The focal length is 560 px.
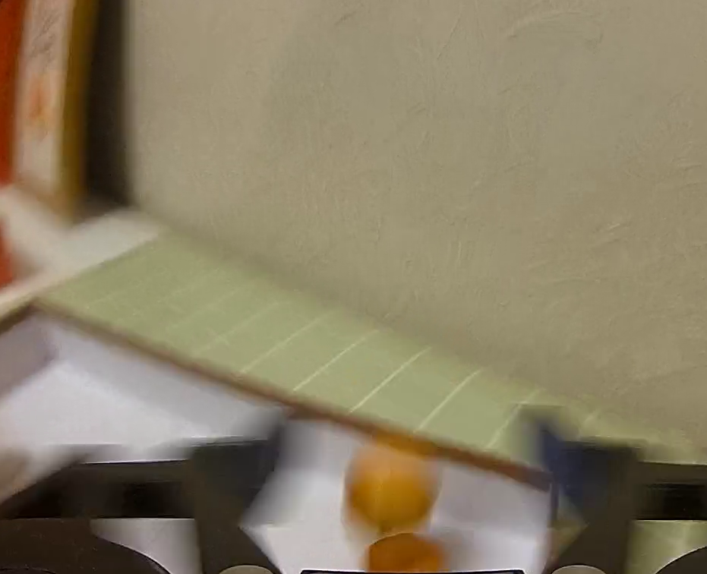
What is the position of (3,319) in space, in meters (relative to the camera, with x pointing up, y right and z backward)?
(-0.021, -0.227, -0.316)

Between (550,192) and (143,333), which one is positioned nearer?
(550,192)

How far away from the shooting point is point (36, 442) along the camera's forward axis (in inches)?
11.11

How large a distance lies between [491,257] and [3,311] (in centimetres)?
39.2

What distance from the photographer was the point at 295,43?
0.394 metres

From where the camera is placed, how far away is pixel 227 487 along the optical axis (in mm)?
82

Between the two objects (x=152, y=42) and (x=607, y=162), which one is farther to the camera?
(x=152, y=42)

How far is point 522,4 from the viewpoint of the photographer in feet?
0.909

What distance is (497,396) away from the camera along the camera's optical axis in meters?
0.332

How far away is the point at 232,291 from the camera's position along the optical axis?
436 mm

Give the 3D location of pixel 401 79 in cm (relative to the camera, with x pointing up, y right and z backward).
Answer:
(13.3, 2.9, -34.7)

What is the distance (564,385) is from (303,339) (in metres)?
0.173

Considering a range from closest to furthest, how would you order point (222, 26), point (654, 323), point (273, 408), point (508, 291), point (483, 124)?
point (273, 408) < point (654, 323) < point (483, 124) < point (508, 291) < point (222, 26)

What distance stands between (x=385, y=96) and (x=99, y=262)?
1.020 feet

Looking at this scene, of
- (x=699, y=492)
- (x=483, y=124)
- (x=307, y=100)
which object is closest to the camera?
(x=699, y=492)

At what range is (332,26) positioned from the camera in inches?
14.46

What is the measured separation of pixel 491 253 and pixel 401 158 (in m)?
0.086

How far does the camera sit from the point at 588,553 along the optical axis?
2.39 inches

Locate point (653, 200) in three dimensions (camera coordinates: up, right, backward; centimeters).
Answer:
(4.6, 15.7, -26.8)

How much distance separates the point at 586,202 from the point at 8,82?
2.544ft

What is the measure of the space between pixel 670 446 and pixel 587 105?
0.203 m

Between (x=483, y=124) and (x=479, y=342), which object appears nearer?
(x=483, y=124)

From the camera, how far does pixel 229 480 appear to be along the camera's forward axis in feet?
0.277
